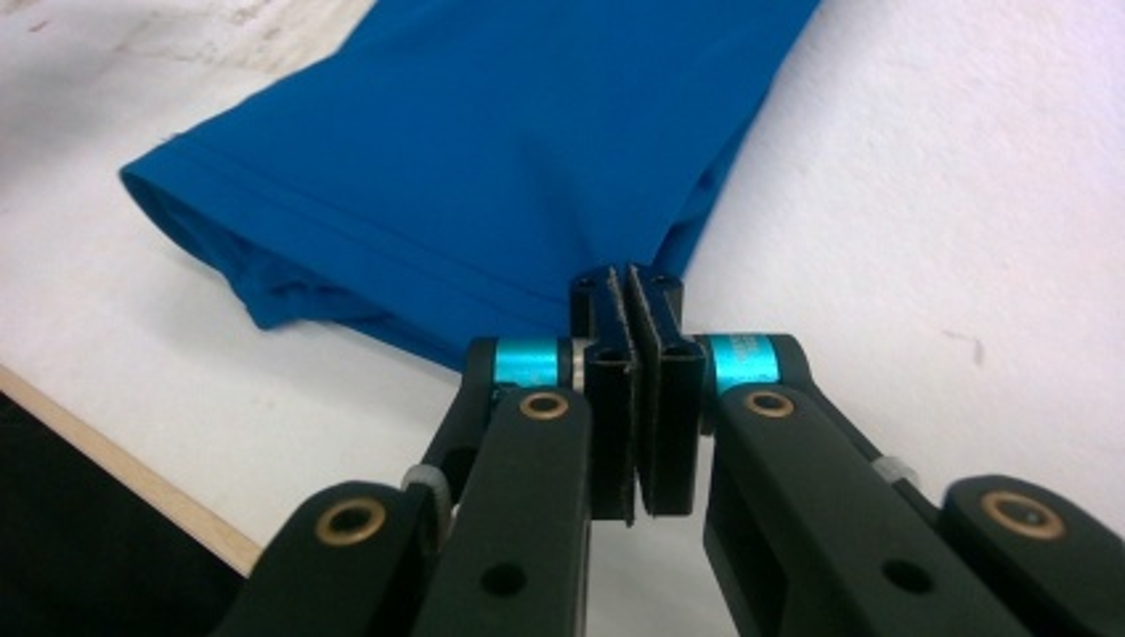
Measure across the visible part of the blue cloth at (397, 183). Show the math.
True span ≈ 15.5 cm
Edges: (126, 183), (720, 183)
Apparent span = 720 - 126 = 594 px
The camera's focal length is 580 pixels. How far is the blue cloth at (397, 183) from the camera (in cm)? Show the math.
Depth = focal length * true span / apparent span = 580 * 15.5 / 594 = 15.1 cm
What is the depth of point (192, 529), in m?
0.137
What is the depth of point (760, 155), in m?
0.152
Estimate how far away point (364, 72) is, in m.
0.185
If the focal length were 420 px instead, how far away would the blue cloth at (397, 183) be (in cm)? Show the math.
Depth = focal length * true span / apparent span = 420 * 15.5 / 594 = 11.0 cm
